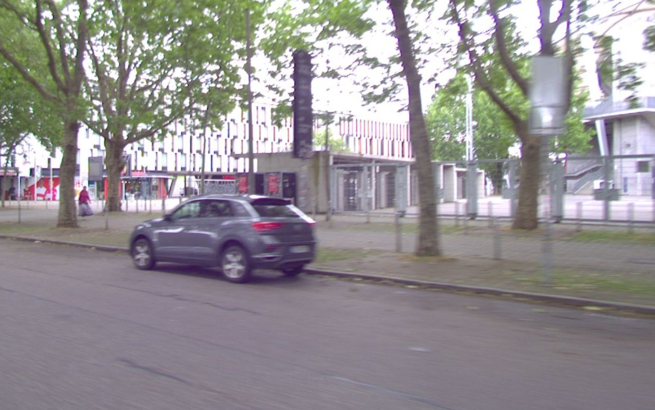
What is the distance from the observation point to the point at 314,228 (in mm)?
9880

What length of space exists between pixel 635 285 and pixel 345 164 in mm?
23001

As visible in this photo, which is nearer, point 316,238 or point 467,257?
point 316,238

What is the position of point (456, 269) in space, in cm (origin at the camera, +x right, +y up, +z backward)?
(231, -113, -1023)

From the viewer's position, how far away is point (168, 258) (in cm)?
996

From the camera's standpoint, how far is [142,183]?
239 ft

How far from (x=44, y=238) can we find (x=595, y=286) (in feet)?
52.1

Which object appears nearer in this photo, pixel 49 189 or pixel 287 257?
pixel 287 257

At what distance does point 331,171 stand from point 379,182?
598 centimetres

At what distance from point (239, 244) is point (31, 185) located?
74404 millimetres

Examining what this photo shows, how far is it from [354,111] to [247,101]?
253 inches

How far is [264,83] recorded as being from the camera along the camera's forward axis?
85.5ft

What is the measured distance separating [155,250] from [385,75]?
16.1 meters

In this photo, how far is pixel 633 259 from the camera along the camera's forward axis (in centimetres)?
1145

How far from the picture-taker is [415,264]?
35.1 ft

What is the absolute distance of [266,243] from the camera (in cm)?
881

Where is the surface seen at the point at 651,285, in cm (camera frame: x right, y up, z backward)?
(485, -116, -887)

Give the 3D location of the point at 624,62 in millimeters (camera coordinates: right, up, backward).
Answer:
(36611, 17400, -71005)

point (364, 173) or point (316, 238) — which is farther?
point (364, 173)

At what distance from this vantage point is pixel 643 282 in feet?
29.7

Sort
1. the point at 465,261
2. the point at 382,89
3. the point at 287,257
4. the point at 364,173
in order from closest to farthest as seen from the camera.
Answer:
the point at 287,257
the point at 465,261
the point at 382,89
the point at 364,173

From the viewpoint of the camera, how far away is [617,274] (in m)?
9.93

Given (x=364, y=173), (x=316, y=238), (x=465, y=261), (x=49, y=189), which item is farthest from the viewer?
(x=49, y=189)
